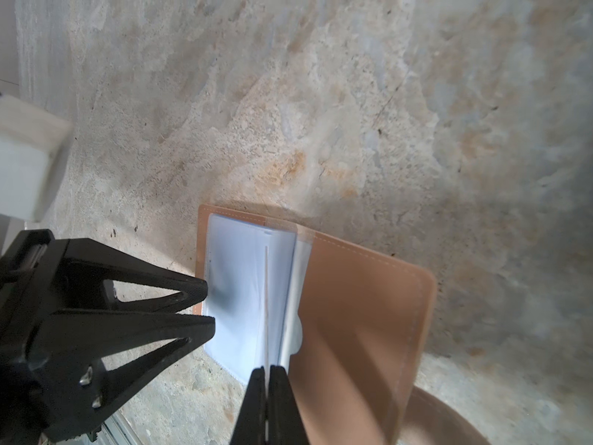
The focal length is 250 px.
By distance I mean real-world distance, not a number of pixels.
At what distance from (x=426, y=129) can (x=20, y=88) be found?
641 mm

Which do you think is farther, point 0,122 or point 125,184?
point 125,184

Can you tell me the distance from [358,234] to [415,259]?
1.10 inches

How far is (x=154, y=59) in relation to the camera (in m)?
0.21

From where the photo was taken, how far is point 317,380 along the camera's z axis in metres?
0.12

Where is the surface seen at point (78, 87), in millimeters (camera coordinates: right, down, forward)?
(-269, -155, 287)

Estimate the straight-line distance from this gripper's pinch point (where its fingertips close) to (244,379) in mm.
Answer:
94

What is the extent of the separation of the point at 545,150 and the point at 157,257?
26.0cm

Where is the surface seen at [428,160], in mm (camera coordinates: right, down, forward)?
(57, -25, 119)

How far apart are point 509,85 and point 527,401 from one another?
4.51 inches

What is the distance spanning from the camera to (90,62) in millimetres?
268

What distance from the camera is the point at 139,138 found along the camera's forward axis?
22.8 centimetres

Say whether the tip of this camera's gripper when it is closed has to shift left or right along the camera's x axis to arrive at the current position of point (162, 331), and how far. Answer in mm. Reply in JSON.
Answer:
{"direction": "left", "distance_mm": 65}

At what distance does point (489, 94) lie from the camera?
10.8cm

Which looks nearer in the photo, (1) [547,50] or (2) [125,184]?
(1) [547,50]

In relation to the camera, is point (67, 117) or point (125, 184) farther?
point (67, 117)

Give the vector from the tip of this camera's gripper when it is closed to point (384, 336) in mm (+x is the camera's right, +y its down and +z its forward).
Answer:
(45, -12, 13)

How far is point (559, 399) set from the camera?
0.334 ft

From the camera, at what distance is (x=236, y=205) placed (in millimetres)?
174

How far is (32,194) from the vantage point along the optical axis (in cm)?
7.7

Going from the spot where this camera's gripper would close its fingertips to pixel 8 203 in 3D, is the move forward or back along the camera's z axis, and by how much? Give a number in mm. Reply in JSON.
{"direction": "back", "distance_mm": 17}

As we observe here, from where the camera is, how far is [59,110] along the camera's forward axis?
0.32 meters

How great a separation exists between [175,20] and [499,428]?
0.989 feet

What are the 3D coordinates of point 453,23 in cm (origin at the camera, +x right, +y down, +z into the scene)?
(6.2, -7.4, 11.3)

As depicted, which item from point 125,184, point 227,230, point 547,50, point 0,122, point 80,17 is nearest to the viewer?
point 0,122

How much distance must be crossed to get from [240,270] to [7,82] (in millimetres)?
620

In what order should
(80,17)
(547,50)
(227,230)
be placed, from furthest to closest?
(80,17) > (227,230) > (547,50)
